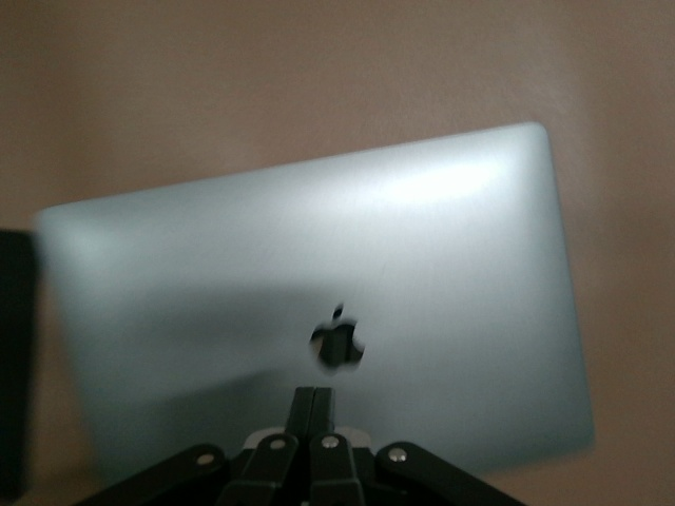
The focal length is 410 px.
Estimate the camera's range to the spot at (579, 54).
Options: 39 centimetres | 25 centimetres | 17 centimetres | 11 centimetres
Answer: 25 centimetres
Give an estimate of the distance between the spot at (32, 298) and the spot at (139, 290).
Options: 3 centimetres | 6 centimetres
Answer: 6 centimetres
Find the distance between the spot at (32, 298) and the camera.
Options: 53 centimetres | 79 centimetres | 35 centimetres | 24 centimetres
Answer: 24 centimetres
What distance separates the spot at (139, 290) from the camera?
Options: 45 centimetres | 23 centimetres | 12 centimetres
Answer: 23 centimetres
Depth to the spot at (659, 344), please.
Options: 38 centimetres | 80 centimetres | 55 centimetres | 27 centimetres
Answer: 27 centimetres
